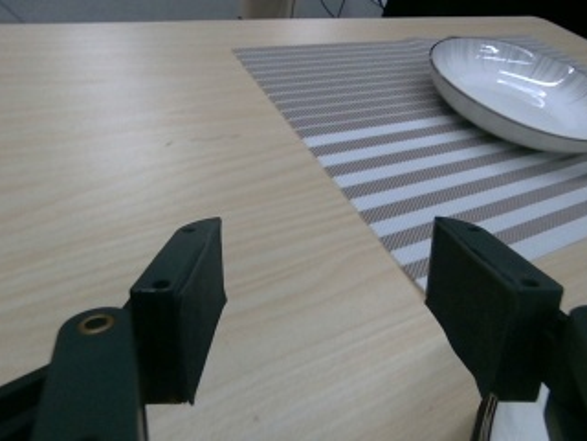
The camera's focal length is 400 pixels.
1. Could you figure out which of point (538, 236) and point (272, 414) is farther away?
point (538, 236)
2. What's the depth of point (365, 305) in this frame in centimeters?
20.6
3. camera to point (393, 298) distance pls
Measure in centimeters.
21.2
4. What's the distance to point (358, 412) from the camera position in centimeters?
16.8
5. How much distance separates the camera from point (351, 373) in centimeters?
17.9
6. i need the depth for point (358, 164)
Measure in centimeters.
28.8
